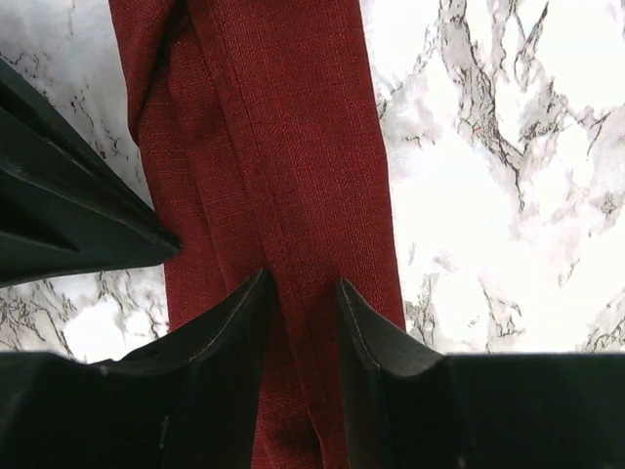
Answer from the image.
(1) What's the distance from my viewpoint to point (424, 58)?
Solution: 0.157 metres.
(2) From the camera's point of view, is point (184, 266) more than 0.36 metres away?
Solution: Nope.
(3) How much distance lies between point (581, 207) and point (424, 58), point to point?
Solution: 0.100 metres.
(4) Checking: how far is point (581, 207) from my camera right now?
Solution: 0.175 metres.
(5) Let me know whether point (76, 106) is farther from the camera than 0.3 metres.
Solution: Nope.
